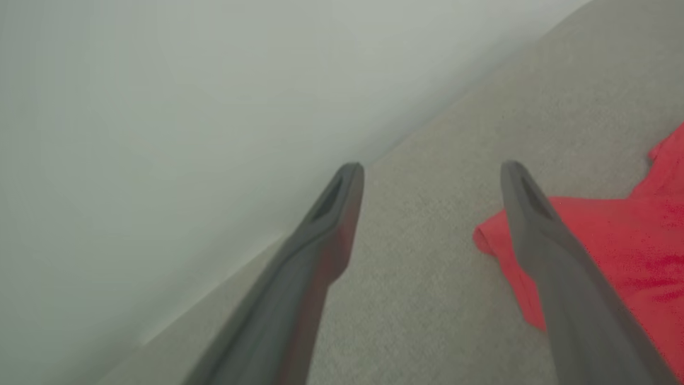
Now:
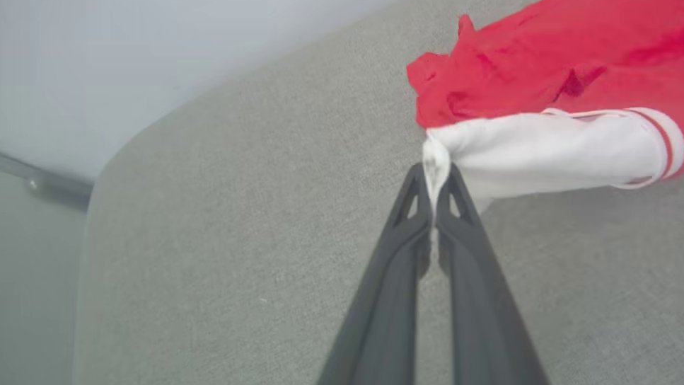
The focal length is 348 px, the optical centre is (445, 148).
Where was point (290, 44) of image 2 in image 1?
[134, 311]
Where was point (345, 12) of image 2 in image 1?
[200, 256]
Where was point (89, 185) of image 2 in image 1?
out of view
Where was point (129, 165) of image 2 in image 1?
out of view
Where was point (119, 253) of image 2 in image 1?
out of view
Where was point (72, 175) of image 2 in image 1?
out of view
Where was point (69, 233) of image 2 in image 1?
out of view
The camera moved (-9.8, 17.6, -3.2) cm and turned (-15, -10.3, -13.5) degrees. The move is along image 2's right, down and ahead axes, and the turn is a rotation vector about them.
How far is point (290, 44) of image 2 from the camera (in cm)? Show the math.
Same point in image 1: (134, 311)
Lens distortion: too large to triangulate
Depth by eye ≈ 59.7 cm
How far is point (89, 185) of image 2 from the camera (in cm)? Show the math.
Same point in image 1: out of view, so can't triangulate
Depth by eye ≈ 65.5 cm
